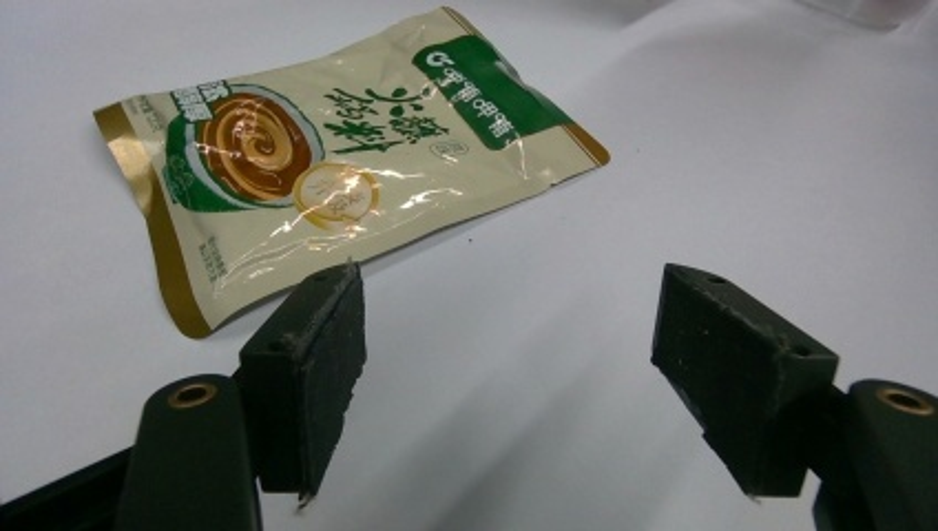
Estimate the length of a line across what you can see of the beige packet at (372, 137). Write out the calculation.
Real span ≈ 16.5 cm
Opposite edges: (149, 223), (519, 81)
Span in the image = √((519 - 149)² + (223 - 81)²) = 396 px
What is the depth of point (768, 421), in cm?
6.9
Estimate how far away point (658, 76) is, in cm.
25.7
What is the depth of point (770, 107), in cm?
24.9
